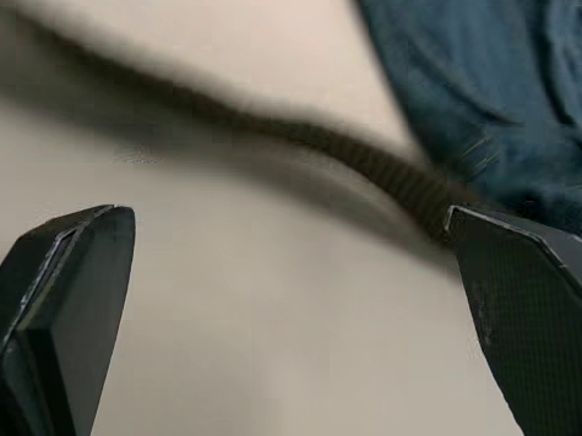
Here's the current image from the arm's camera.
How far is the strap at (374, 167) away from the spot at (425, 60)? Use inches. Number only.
3.0
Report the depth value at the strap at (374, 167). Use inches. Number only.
6.7
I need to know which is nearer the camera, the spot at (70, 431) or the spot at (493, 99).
spot at (70, 431)
